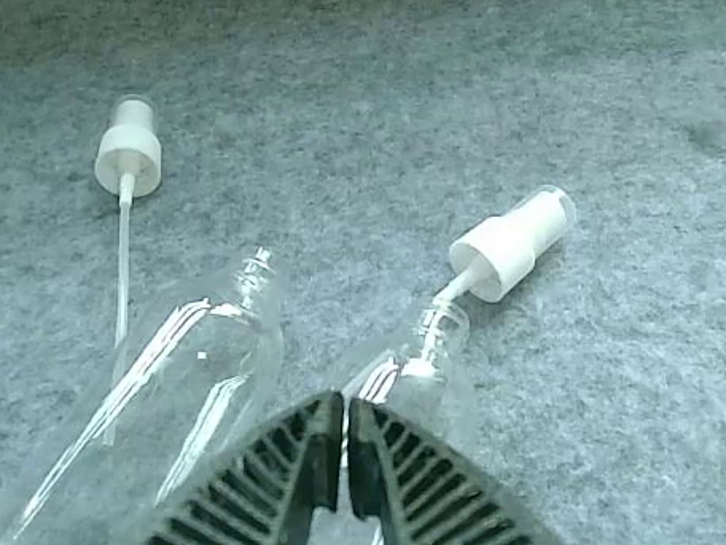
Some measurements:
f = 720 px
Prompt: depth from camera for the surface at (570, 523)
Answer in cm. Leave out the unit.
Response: 18.3

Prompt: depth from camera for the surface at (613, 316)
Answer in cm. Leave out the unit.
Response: 22.2

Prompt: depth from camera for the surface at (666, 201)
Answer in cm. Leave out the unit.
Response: 25.0

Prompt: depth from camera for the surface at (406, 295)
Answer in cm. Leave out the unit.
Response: 23.4

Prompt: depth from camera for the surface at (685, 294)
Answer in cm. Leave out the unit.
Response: 22.4

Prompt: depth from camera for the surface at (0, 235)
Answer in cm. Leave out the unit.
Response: 27.1

